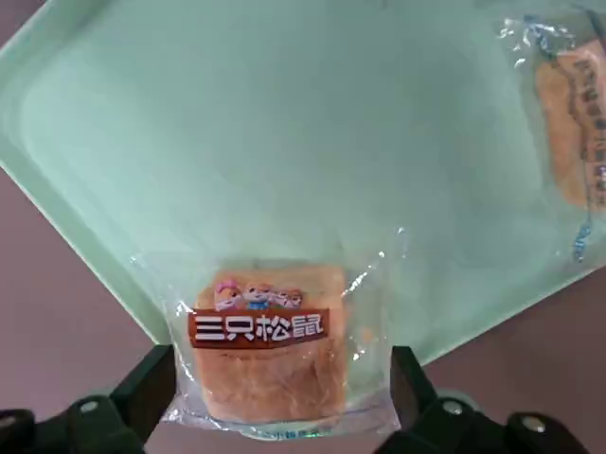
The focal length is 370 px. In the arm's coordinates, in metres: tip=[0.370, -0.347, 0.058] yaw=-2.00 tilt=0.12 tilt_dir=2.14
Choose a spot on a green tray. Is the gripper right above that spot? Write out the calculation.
Green tray: pixel (218, 128)
Going straight down, the gripper lands at: (292, 322)
Gap right in the picture ≈ -0.041 m
Gap up in the picture ≈ 0.094 m
Picture right, in the arm's axes = (cos(yaw), sin(yaw)) = (cos(-2.00), sin(-2.00)) = (-0.416, -0.909)
Picture up, in the arm's axes = (-sin(yaw), cos(yaw)) = (0.909, -0.416)
Move = gap right × picture right + gap up × picture up = -0.041 × (-0.416, -0.909) + 0.094 × (0.909, -0.416) = (0.103, -0.002) m
Target = tip + move = (0.370, -0.347) + (0.103, -0.002) = (0.473, -0.349) m
Distance to move = √(0.103² + (-0.002)²) = 0.103 m
Lined up (within 0.02 m)? 0.103 ≥ 0.02, so no
